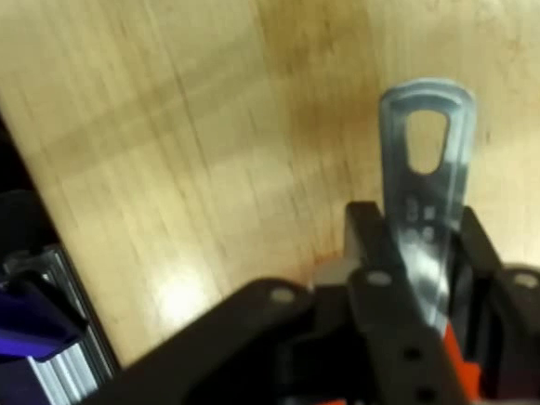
Need the farther of pixel x=445, y=97 and pixel x=25, y=284 from the camera.
Answer: pixel x=25, y=284
what is distance of pixel x=169, y=32 to the camera
Answer in centimeters.
Answer: 17.5
Determine whether pixel x=4, y=209 is located at a distance greater than 19 cm from the camera.
Answer: Yes.
